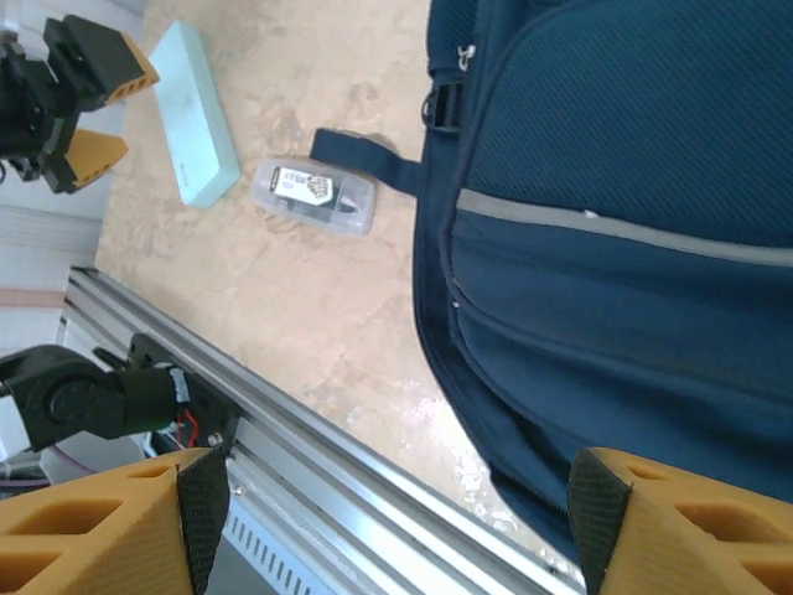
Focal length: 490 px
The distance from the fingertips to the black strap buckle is 24.3 centimetres.
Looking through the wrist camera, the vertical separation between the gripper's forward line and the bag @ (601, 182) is 2.8 centimetres up.
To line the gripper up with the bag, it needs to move 7.5 centimetres to the right.
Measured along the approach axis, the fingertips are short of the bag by 11.3 centimetres.
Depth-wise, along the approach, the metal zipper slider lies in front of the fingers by 20.9 centimetres.
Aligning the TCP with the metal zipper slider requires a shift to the right.
